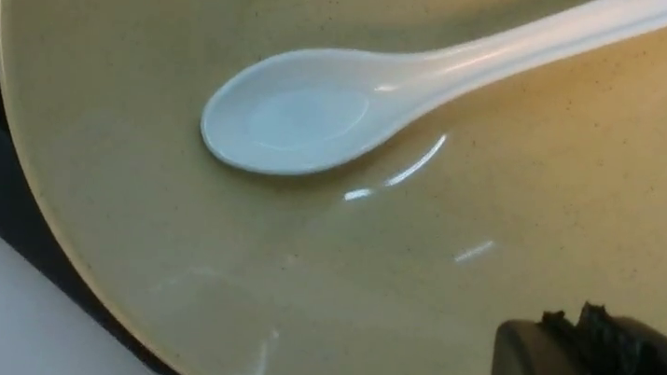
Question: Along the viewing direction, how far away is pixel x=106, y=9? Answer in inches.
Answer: Pixel x=106, y=9 sits about 9 in away.

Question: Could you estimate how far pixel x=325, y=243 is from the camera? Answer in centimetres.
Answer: Depth: 28 cm.

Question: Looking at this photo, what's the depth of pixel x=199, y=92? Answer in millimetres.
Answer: About 275 mm from the camera.

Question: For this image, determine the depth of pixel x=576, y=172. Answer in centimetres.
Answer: It's about 28 cm away.

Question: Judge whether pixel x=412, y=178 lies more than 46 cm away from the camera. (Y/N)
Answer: N.

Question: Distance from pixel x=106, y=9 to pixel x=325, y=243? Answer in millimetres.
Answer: Just about 104 mm.

